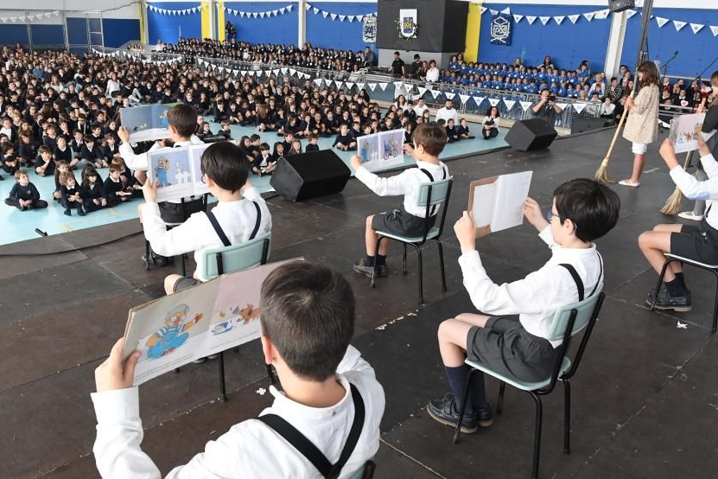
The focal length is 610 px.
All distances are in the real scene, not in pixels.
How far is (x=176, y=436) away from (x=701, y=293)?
373cm

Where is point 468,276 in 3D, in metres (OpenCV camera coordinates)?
(0.42, 0.14, 2.35)

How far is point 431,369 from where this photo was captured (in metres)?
3.35

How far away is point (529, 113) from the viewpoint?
13.5 metres

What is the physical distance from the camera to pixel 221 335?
2172 millimetres

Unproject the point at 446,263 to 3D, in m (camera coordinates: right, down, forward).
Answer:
(0.70, 0.19, 4.91)

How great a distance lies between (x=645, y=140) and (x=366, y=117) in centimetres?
723

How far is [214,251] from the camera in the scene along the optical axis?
2.86 metres

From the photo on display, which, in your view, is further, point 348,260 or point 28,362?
point 348,260

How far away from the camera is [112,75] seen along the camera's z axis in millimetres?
16122

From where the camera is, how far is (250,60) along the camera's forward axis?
2250 cm

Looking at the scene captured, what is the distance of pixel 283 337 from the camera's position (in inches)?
51.9

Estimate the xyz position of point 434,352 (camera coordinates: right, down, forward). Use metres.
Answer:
(0.43, 0.65, 3.53)

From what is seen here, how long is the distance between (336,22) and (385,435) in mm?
22382

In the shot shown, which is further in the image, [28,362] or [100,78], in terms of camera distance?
[100,78]

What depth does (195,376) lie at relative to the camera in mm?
3214

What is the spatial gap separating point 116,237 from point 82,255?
1.39ft

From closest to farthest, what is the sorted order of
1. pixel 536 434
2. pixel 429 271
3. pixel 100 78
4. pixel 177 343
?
pixel 177 343
pixel 536 434
pixel 429 271
pixel 100 78

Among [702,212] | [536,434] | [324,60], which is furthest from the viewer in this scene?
[324,60]

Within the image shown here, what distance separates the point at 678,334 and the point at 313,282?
3271 mm

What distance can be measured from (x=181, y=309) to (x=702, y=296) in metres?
3.89

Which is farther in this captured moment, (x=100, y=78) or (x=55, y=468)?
(x=100, y=78)

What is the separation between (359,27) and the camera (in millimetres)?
22560
